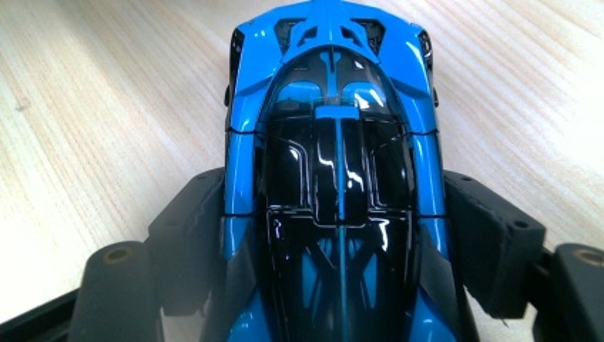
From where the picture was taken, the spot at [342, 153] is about 3in away.
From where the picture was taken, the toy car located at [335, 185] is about 3in away.
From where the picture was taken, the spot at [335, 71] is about 3in away.
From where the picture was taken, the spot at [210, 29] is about 5in away.
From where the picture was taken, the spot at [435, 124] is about 3in away.
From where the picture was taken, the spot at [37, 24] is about 5in away.
